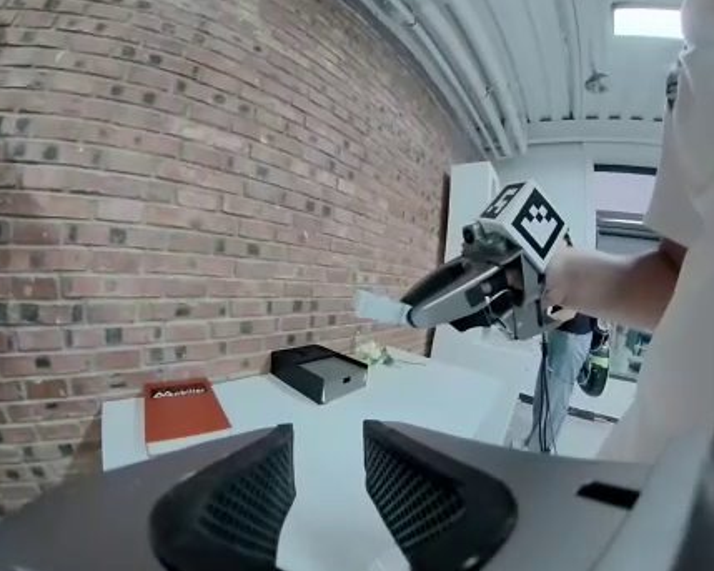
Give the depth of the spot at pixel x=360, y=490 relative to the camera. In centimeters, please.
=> 36.0 cm
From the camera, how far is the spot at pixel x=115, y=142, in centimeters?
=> 37.6 cm
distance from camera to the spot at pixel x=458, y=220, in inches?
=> 63.3 in
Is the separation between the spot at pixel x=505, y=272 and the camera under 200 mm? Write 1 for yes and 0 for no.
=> 0
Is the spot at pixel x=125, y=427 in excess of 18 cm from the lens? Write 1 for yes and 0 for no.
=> 1
